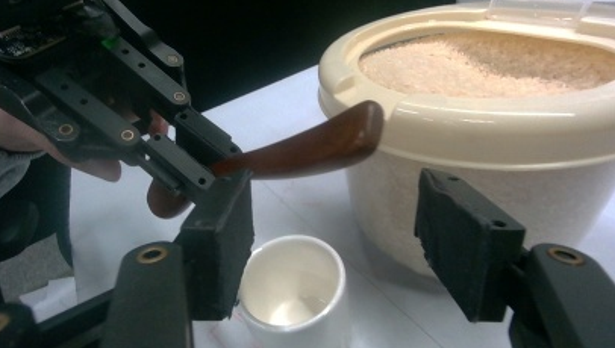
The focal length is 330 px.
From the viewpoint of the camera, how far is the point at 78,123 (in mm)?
137

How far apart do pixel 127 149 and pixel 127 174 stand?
0.33 metres

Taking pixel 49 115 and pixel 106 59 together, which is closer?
pixel 49 115

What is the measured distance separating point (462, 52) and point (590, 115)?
0.464ft

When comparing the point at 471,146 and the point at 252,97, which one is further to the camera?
the point at 252,97

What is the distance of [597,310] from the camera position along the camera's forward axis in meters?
0.05

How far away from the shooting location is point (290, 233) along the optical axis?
1.010 ft

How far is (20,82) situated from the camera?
0.428ft

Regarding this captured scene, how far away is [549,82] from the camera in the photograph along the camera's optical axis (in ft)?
0.68

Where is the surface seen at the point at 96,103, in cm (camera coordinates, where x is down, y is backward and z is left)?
(-3.0, -13.8, 9.0)

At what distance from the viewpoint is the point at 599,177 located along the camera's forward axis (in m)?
0.16

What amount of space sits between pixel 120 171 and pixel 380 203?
0.15 m

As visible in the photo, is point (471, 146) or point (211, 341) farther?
point (211, 341)

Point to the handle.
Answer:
(311, 149)

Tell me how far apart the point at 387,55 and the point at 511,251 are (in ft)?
0.68

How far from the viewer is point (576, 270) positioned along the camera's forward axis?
0.06m

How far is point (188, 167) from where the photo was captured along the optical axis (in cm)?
13.9

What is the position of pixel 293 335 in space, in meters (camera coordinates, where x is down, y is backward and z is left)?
(0.080, -0.163, 0.007)
